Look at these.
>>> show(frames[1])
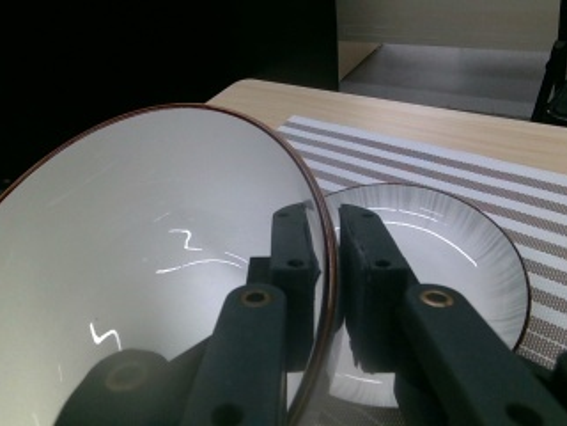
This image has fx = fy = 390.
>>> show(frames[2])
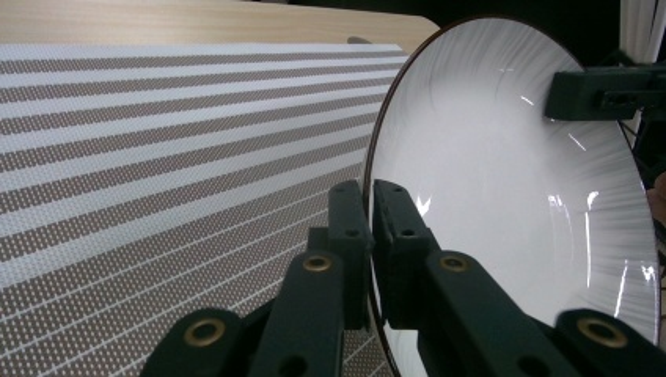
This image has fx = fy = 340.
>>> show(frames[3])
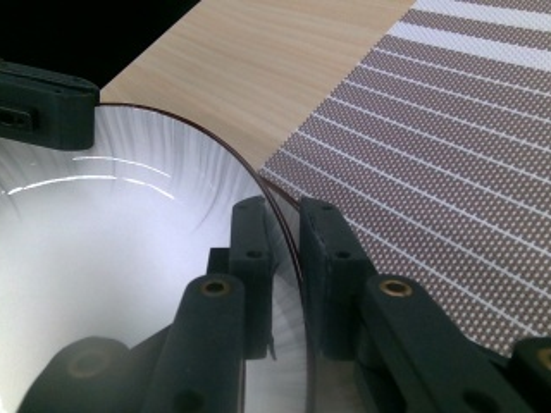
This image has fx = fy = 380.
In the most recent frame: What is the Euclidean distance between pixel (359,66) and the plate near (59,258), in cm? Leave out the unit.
18.0
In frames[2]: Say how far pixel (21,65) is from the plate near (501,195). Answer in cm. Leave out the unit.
28.2
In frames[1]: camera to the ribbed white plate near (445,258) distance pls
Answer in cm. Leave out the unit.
29.0
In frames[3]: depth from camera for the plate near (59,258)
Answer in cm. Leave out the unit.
17.1
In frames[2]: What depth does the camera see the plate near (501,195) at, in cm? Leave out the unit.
18.9
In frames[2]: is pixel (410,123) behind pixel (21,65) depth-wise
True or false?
false
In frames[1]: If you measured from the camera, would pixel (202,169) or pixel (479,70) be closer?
pixel (202,169)
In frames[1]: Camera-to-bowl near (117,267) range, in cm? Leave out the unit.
18.4
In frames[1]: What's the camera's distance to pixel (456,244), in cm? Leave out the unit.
28.8
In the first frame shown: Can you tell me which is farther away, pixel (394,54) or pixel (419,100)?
pixel (394,54)
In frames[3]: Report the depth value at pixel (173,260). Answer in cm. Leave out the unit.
16.1
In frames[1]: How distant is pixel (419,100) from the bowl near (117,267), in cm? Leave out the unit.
171.5
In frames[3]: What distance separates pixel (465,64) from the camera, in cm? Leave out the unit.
18.1
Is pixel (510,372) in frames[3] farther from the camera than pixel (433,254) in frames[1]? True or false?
false
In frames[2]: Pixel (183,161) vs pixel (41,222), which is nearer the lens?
pixel (41,222)
